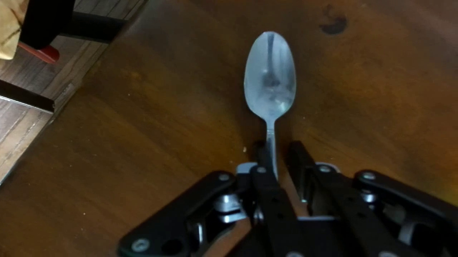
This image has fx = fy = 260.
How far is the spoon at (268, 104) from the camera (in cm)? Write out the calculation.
Actual span ≈ 2.9 cm
Endpoints: (247, 104), (292, 104)
Span in the image = 292 − 247 = 45 px
Depth = focal length × actual span ÷ span in the image = 260 × 2.9 ÷ 45 = 16.8 cm
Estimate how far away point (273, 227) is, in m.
0.081
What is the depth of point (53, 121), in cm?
17.7
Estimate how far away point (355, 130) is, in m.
0.176
